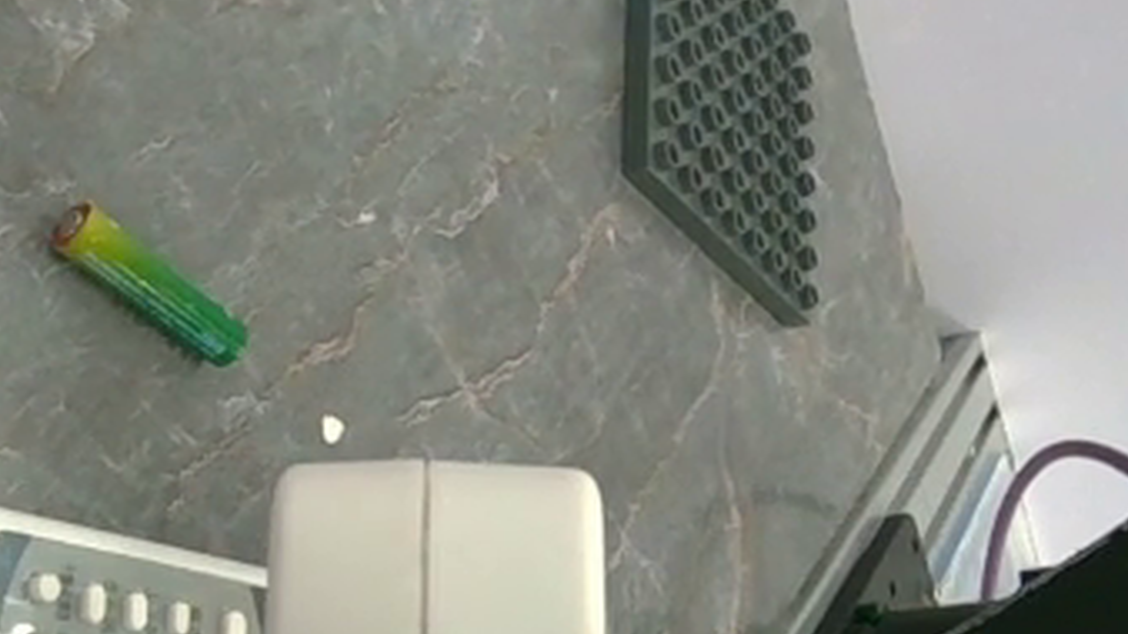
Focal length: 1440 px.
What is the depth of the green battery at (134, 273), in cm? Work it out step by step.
Physical size ≈ 4.3 cm
Endpoints: (61, 217), (238, 354)
Size in the image = sqrt((238 - 61)^2 + (354 - 217)^2) = 224 px
Depth = focal length * physical size / size in the image = 1440 * 4.3 / 224 = 27.6 cm
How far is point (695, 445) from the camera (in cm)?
47.1
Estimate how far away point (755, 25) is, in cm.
53.8
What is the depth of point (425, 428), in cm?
34.8
